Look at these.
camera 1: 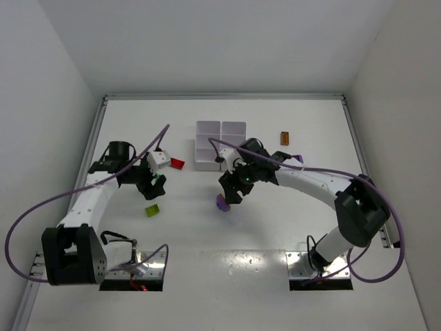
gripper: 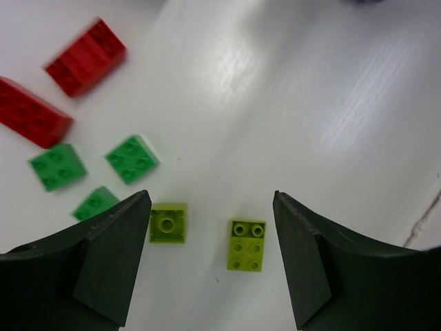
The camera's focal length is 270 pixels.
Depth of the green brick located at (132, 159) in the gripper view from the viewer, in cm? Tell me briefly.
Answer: About 23.0 cm from the camera.
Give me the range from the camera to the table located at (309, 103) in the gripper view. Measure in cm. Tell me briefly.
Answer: Roughly 24.6 cm from the viewpoint.
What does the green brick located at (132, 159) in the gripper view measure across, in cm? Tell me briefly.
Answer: Maybe 3.4 cm.
